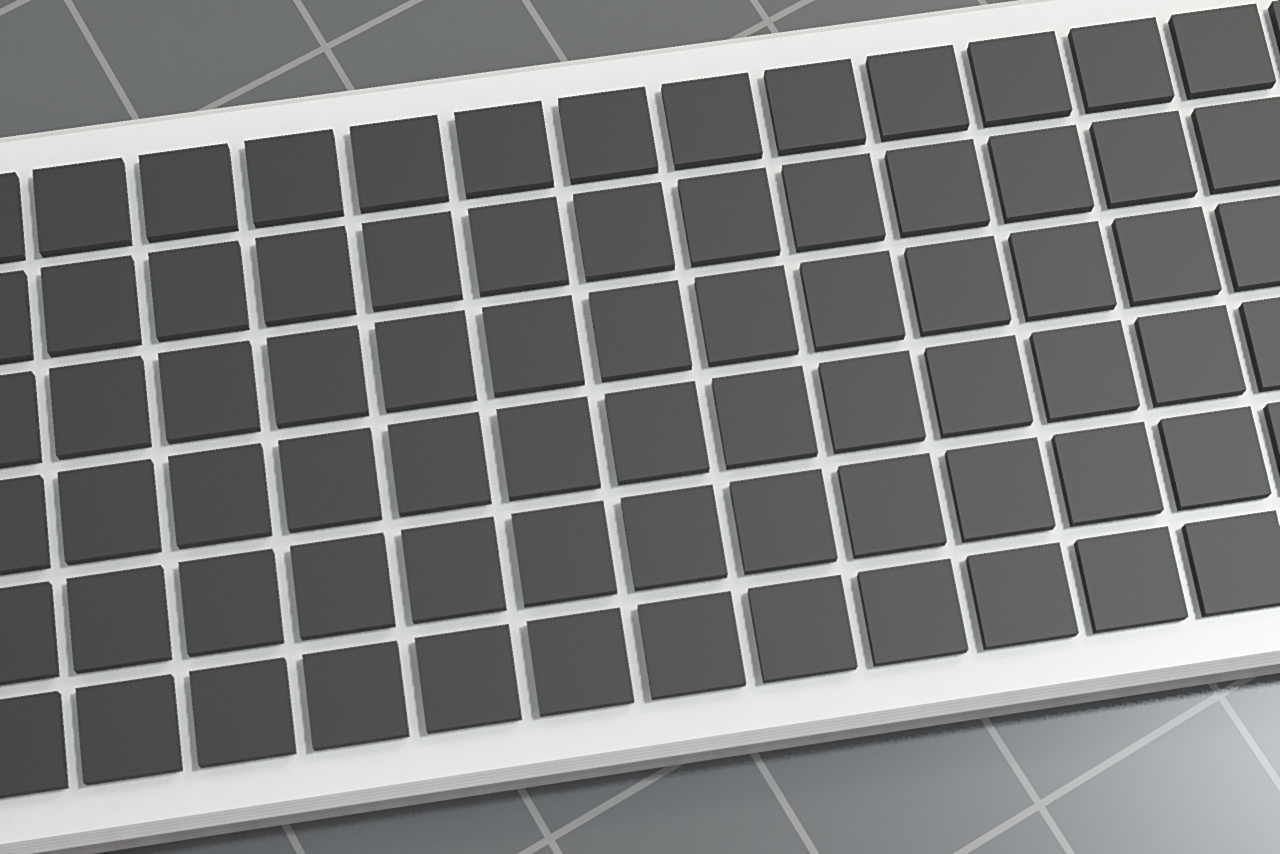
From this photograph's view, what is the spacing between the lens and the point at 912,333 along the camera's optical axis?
411 millimetres

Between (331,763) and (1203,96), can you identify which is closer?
(331,763)

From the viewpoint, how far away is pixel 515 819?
0.398 metres

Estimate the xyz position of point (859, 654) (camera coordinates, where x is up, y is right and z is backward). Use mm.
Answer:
(-39, 37, -393)

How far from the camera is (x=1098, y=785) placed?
0.401 metres

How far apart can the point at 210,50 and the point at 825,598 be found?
0.159 m

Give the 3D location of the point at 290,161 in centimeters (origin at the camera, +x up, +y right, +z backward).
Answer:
(4.8, -6.3, -41.6)

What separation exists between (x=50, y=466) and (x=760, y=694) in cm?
12.9

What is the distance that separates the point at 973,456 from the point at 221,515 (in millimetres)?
130

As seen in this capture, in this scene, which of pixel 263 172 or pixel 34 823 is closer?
pixel 34 823

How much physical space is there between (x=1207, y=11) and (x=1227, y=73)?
0.042ft

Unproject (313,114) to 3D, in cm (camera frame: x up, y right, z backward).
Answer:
(5.7, -5.9, -42.2)

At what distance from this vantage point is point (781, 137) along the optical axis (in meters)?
0.419

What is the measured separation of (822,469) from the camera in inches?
15.87

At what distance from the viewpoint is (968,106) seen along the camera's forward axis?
424 mm

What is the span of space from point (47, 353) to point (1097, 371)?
184 mm

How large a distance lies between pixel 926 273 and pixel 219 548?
133 mm

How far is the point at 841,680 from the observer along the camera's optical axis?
39.2cm

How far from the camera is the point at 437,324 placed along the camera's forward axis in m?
0.407

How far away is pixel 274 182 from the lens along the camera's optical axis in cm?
41.5

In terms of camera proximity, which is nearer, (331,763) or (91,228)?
(331,763)
